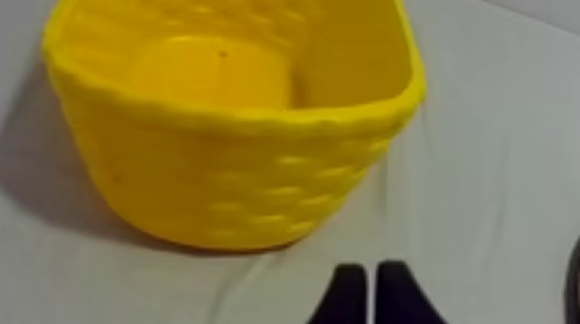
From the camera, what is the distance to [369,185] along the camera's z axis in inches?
16.95

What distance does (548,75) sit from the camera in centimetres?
61.2

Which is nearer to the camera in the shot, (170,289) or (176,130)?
(176,130)

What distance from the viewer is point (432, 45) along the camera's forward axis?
606 mm

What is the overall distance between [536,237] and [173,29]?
310 millimetres

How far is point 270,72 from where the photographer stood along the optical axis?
46.5 centimetres

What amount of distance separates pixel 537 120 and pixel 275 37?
25.5 centimetres

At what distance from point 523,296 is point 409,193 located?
0.11 m

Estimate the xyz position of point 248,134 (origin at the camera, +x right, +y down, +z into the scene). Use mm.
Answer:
(-18, -12, 267)

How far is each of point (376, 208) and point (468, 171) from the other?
0.308 feet

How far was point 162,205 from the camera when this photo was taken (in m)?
0.32

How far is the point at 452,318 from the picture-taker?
0.35 metres

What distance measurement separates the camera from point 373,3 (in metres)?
0.39

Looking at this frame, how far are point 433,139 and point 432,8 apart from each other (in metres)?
0.25

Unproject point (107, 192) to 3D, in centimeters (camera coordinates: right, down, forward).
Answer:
(-10.0, 1.6, 32.9)

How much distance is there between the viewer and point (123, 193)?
12.49 inches

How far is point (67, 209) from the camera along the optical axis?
0.36 m

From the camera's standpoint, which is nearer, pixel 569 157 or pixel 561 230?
pixel 561 230

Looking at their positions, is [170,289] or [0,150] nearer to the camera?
[170,289]

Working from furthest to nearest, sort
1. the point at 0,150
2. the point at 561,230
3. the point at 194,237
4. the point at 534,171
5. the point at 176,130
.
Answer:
1. the point at 534,171
2. the point at 561,230
3. the point at 0,150
4. the point at 194,237
5. the point at 176,130

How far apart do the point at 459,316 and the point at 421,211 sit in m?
0.09

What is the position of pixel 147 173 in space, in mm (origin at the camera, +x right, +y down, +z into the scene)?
(-69, 5, 295)

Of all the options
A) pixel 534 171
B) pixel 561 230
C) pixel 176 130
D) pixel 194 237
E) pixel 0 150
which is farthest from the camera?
pixel 534 171
